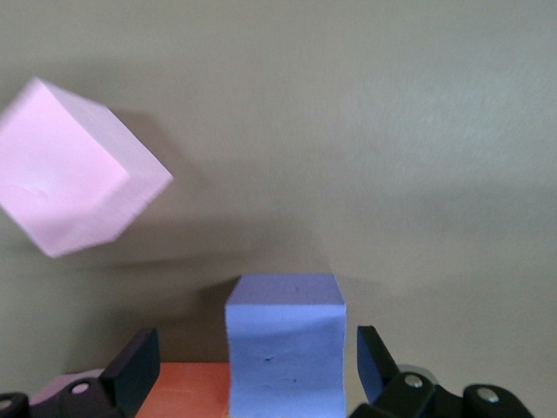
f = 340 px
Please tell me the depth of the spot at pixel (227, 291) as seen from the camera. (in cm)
Its depth is about 22.3 centimetres.
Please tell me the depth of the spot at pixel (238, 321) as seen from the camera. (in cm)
Its depth is about 16.2 centimetres.
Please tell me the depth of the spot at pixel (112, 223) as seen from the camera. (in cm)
Its depth is about 19.7 centimetres.
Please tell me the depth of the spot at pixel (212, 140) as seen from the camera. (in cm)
Its depth is about 21.7 centimetres.
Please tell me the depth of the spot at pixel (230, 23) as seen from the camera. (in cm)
Its depth is about 21.1 centimetres.
